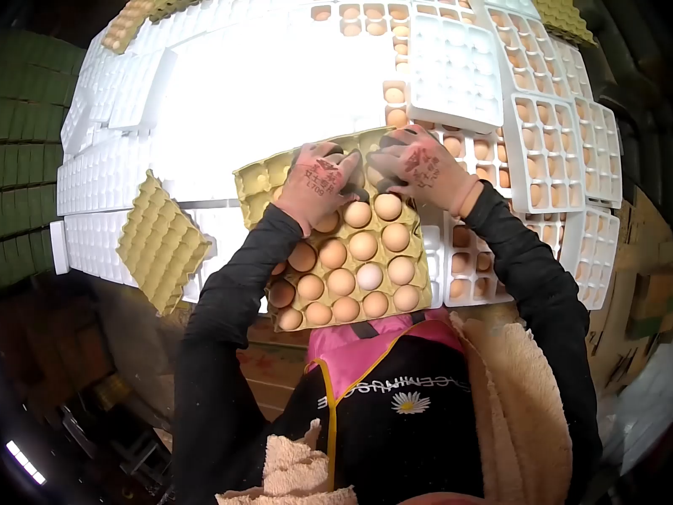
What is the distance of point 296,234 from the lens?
12.09 inches

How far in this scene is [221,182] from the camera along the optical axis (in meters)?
0.526

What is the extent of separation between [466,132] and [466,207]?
286 millimetres

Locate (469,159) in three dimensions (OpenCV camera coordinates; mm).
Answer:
(273, -187, 452)

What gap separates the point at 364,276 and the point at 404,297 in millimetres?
70

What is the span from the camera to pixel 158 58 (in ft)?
1.370

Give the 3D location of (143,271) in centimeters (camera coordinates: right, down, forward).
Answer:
(-54.5, 5.9, 57.8)

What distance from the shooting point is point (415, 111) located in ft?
1.379

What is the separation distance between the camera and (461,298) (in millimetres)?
535

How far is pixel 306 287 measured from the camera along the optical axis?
41.4 cm

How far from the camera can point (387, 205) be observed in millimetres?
370

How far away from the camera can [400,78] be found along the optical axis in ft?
1.428

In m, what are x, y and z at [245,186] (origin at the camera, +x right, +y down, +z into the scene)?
(-0.155, -0.111, 0.411)

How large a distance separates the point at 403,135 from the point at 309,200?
14.8 centimetres

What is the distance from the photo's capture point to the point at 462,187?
0.273 metres

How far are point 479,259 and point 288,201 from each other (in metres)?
0.417
